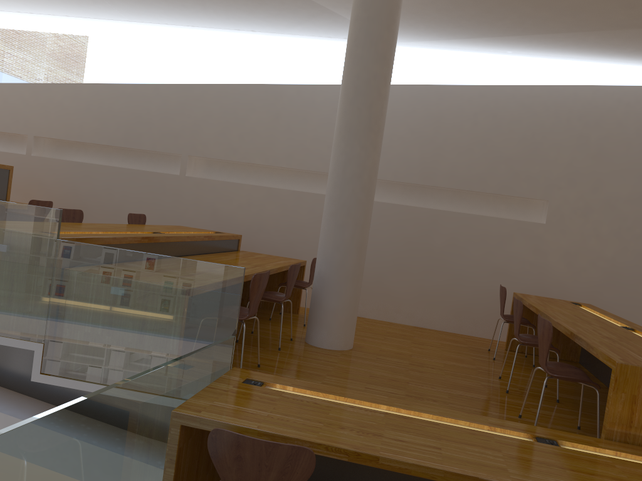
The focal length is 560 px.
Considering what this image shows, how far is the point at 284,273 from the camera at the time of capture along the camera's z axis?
621 cm

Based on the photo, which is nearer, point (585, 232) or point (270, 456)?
point (270, 456)

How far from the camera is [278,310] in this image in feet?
20.4

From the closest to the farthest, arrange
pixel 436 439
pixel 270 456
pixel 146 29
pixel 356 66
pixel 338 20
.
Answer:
pixel 270 456, pixel 436 439, pixel 356 66, pixel 338 20, pixel 146 29

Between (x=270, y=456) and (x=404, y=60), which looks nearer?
(x=270, y=456)

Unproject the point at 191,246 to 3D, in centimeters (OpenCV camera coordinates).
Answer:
(-116, 5, 498)

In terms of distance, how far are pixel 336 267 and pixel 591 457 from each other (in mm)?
2613

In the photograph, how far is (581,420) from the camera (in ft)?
12.2

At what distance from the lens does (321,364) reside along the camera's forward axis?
13.8ft

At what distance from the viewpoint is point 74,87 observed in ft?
23.7

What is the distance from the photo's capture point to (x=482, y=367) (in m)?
4.84

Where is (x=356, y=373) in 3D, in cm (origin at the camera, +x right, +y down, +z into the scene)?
(26, 98, 409)

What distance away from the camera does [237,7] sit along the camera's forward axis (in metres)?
6.16

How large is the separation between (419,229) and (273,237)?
1755 millimetres

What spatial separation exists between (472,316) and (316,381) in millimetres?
3132

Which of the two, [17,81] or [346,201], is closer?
[346,201]

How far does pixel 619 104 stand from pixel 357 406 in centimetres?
510

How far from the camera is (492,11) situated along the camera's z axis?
204 inches

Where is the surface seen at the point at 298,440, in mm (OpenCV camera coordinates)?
(-90, 785, 2179)

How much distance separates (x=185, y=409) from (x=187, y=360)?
0.26 meters

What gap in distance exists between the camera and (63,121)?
23.8 feet

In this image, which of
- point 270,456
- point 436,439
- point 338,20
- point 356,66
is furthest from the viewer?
point 338,20

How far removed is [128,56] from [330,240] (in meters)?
4.30
